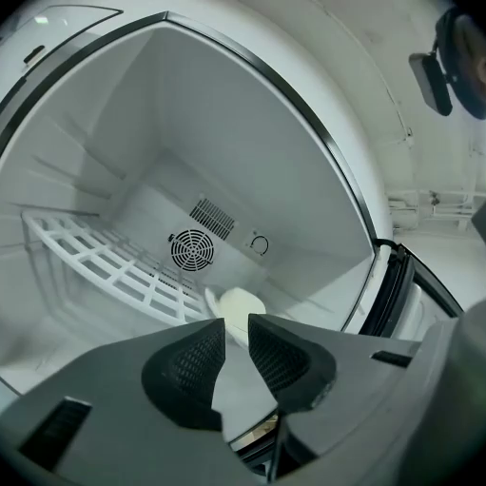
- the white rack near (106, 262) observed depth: 10.7 centimeters
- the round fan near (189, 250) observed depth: 25.7 centimeters
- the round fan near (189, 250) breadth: 8.2 centimeters
